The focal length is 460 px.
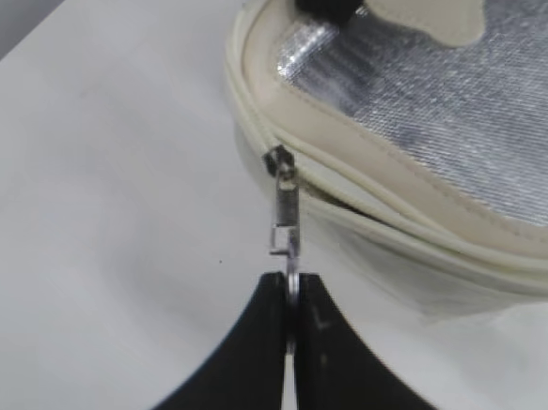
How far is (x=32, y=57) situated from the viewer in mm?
364

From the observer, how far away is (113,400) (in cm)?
26.6

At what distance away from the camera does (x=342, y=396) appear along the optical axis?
69mm

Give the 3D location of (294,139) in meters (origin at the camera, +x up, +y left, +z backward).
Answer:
(0.020, -0.006, -0.141)

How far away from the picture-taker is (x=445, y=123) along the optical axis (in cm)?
14.2

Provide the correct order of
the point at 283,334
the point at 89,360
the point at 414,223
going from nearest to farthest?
1. the point at 283,334
2. the point at 414,223
3. the point at 89,360

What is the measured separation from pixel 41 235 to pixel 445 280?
0.263m

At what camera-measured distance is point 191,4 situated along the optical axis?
1.149 feet

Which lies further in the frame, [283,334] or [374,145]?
[374,145]

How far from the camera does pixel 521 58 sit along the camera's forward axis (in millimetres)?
145

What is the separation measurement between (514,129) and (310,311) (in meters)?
0.089

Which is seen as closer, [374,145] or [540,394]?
[374,145]

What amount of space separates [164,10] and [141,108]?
0.282ft

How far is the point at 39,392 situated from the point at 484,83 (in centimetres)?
28.1

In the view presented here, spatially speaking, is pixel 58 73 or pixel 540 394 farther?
pixel 58 73

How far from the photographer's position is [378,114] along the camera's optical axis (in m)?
0.145

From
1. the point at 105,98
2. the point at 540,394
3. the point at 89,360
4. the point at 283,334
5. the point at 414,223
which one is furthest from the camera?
the point at 105,98

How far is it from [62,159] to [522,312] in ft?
0.989

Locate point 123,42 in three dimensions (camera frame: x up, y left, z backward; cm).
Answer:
(12.4, 11.5, -35.1)

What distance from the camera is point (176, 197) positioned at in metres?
0.300

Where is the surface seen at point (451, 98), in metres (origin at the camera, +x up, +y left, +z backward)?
(0.033, -0.056, -0.144)

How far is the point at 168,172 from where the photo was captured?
1.005 feet
